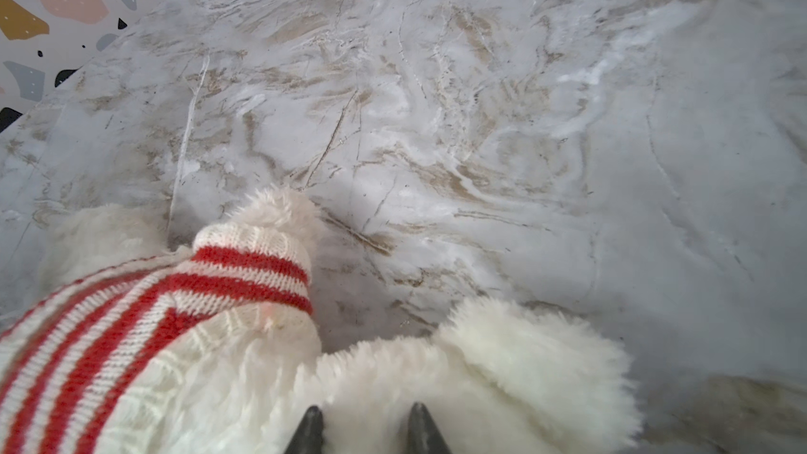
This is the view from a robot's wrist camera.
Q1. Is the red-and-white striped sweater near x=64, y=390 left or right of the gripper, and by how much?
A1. Left: 98 mm

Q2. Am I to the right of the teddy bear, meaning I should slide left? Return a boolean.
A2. True

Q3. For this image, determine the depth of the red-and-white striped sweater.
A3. Approximately 106 mm

